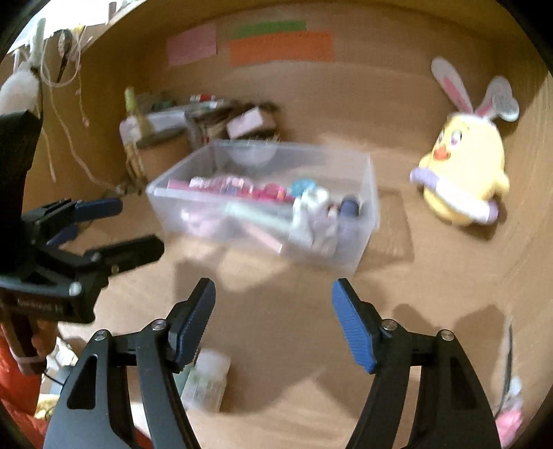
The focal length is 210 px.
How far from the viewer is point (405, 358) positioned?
0.175ft

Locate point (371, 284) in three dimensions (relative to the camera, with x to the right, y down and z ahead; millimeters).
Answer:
(104, 57, 202)

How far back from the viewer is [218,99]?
0.384m

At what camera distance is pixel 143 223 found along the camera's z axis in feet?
1.006

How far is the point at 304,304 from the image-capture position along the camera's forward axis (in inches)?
7.58

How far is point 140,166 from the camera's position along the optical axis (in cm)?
33.6

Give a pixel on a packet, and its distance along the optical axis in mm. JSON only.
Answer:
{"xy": [207, 383], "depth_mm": 114}

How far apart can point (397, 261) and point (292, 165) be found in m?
0.205

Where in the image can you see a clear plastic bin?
(366, 193)

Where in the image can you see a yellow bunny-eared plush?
[463, 173]

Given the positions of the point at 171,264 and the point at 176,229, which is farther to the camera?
the point at 176,229

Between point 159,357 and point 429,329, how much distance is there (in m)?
0.221

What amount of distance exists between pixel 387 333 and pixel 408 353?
0.53 inches

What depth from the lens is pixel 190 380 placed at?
4.53 inches

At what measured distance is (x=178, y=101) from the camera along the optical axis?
42.8 cm

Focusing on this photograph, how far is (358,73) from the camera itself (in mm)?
279

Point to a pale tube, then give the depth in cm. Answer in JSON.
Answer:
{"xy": [256, 212], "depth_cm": 19.7}

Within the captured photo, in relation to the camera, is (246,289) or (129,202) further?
(129,202)

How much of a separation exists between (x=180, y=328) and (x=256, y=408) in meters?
0.113

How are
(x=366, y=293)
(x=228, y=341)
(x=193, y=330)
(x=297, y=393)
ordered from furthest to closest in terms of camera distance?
(x=366, y=293) > (x=228, y=341) > (x=297, y=393) > (x=193, y=330)

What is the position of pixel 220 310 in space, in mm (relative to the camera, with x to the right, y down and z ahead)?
(-50, 78, 192)
